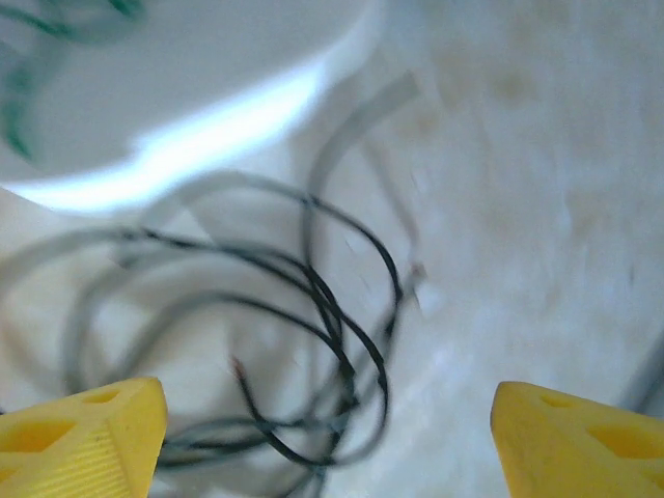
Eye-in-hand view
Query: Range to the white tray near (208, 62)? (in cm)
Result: About 18.3cm.
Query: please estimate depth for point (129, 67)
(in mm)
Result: Roughly 174mm from the viewpoint.
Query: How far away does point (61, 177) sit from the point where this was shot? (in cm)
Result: 15.9cm, roughly.
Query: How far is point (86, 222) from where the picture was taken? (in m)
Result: Depth: 0.159m.
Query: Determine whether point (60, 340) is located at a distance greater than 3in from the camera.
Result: yes
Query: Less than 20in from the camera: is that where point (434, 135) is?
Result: yes
